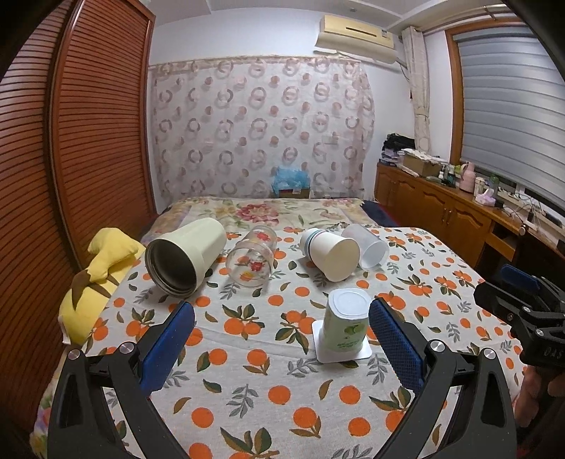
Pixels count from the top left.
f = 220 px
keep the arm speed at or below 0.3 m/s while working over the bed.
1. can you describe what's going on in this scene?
a bedroom with a bed covered in a pale cloth printed with orange fruit and leaves, and several cup-like containers spread across it. there's a patterned curtain at the back, wooden cabinets on the right and a reddish-brown slatted door on the left. black gripper arms with blue parts reach in from the bottom and right.
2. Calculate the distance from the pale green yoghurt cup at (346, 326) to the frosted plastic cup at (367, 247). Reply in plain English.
The 3D distance between the pale green yoghurt cup at (346, 326) and the frosted plastic cup at (367, 247) comes to 17.5 cm.
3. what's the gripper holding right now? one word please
nothing
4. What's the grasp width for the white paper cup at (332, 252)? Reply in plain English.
The white paper cup at (332, 252) is roughly 6.2 cm across.
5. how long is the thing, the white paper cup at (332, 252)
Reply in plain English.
The span of the white paper cup at (332, 252) along its longest direction is 10.1 cm.
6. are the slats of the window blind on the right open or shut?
shut
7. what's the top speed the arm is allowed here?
0.3 m/s
